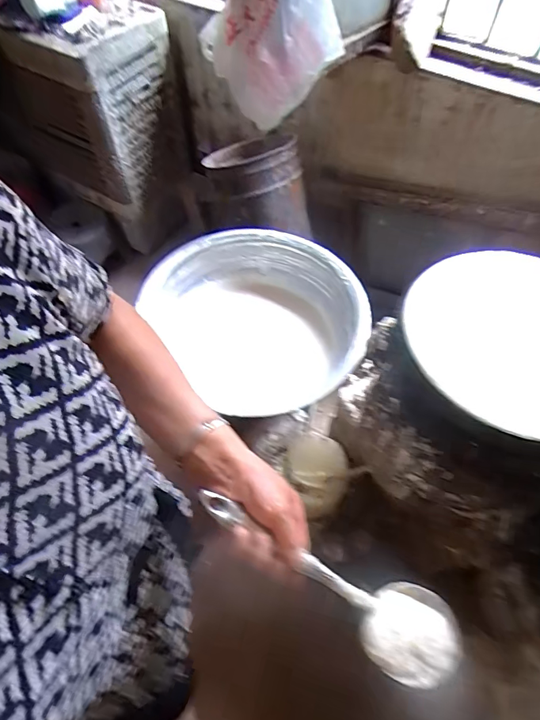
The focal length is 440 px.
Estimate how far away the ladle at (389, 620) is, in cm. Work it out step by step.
Endpoints: (209, 491), (428, 689)
Real size ≈ 30.4 cm
Size in the image = √((428 − 209)² + (689 − 491)²) = 295 px
Depth = focal length × real size / size in the image = 440 × 30.4 / 295 = 45.3 cm
